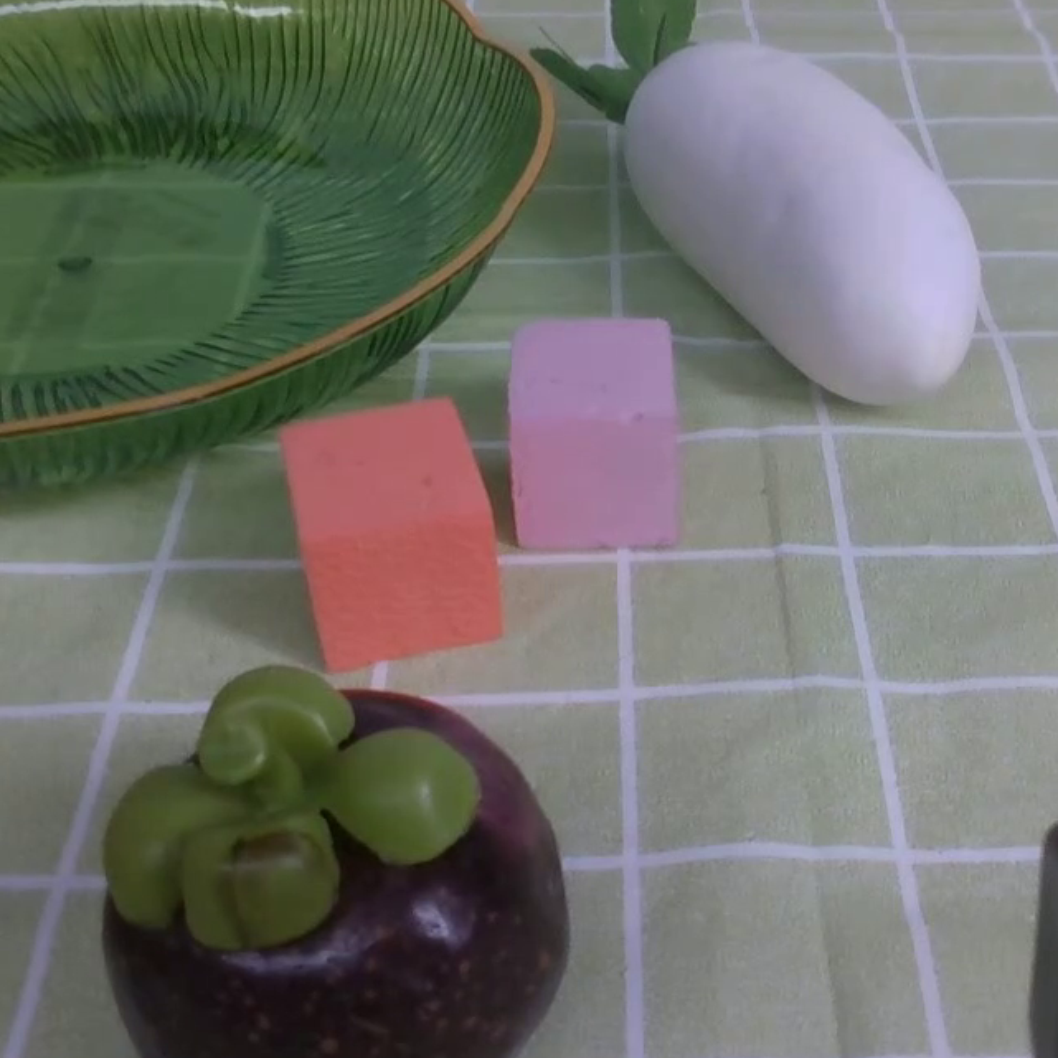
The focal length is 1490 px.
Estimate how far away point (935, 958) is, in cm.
24.6
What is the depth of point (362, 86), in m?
0.428
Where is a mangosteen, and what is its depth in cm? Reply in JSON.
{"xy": [339, 910], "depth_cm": 19.2}
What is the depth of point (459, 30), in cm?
40.7
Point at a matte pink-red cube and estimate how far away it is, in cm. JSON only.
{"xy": [596, 411], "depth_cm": 29.4}
